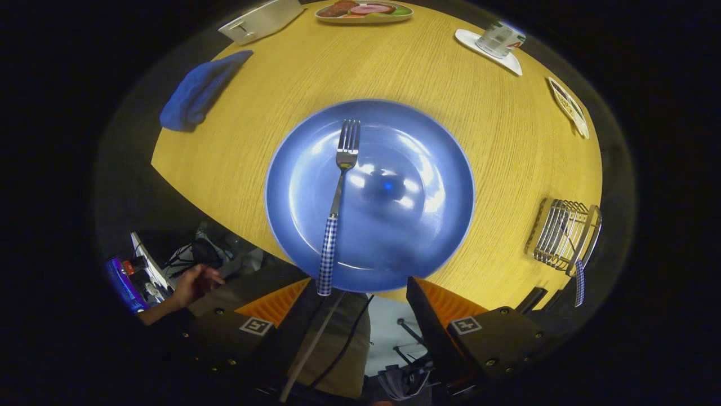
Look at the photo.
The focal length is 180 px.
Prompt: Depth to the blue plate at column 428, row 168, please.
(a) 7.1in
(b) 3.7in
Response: (a)

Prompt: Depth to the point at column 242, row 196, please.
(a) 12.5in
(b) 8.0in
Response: (b)

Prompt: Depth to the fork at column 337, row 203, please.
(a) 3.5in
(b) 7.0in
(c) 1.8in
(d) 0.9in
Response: (b)

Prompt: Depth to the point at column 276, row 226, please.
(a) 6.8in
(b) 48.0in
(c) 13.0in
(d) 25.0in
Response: (a)

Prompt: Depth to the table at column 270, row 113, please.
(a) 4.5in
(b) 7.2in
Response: (b)

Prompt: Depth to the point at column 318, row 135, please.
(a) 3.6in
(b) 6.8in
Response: (b)

